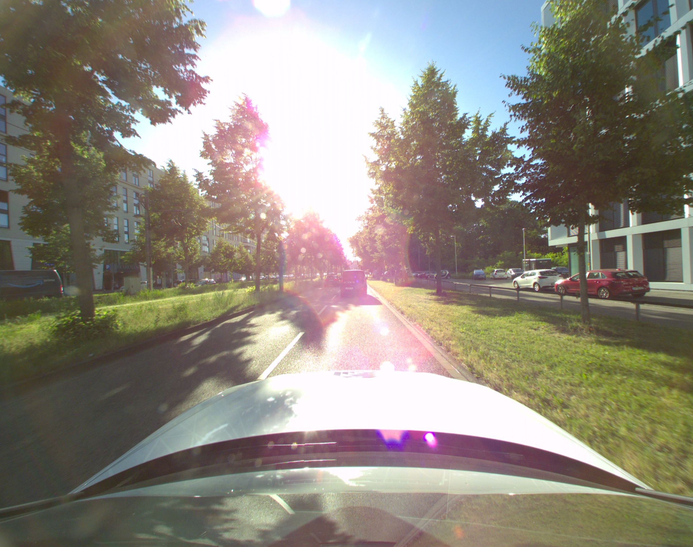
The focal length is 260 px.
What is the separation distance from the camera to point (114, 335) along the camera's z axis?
577 cm

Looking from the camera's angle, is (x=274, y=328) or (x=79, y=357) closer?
(x=79, y=357)

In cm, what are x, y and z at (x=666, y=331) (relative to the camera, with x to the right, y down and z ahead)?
(683, 127, 561)

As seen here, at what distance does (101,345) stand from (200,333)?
83.8 inches

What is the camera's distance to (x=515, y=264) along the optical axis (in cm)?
4666

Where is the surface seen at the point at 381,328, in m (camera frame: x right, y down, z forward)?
(0.86, 1.57, 7.30)

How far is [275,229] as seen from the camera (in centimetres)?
1634

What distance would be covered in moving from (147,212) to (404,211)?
21342 mm

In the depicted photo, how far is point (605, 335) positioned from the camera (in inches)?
210

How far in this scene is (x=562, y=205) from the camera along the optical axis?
208 inches

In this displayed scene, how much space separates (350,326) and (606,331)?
580 cm

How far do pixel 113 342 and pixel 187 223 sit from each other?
24.9 meters

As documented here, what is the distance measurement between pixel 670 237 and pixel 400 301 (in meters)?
15.6

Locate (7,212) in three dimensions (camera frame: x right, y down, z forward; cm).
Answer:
(-4182, -713, 3156)

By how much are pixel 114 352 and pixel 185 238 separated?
27261 mm

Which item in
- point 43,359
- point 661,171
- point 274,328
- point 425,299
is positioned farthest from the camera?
point 425,299

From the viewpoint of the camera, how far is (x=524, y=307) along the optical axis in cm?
952

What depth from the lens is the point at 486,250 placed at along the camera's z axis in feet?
256

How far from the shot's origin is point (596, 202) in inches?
225

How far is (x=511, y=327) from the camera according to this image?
639 cm

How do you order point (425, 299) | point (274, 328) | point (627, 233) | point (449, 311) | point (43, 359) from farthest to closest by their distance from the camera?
1. point (627, 233)
2. point (425, 299)
3. point (449, 311)
4. point (274, 328)
5. point (43, 359)

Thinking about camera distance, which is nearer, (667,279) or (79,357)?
(79,357)
